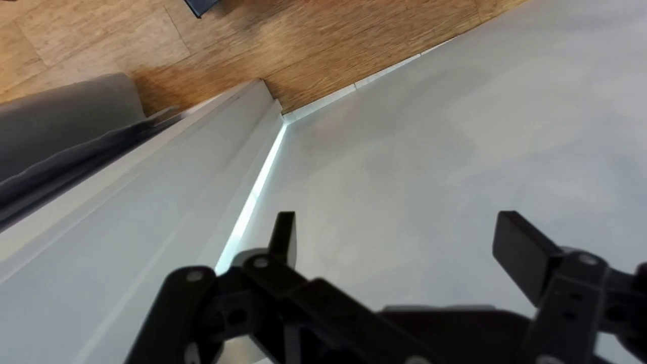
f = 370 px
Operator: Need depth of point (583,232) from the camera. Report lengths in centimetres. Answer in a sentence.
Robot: Point (583,232) appears at a camera distance of 24.4 cm.
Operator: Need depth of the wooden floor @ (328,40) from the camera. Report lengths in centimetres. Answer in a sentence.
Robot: The wooden floor @ (328,40) appears at a camera distance of 105.9 cm.
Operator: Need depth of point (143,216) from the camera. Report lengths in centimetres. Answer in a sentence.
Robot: Point (143,216) appears at a camera distance of 34.6 cm.
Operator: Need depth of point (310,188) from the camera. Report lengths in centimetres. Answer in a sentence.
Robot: Point (310,188) appears at a camera distance of 56.3 cm.
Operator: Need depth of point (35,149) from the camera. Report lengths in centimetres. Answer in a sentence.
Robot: Point (35,149) appears at a camera distance of 65.8 cm.
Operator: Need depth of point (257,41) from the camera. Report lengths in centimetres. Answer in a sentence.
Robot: Point (257,41) appears at a camera distance of 106.4 cm.
